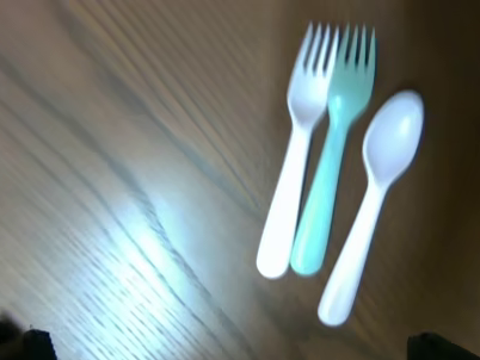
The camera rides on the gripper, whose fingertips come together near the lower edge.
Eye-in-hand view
What's the straight-line gap from fingertip to the white fork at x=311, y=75?

192 mm

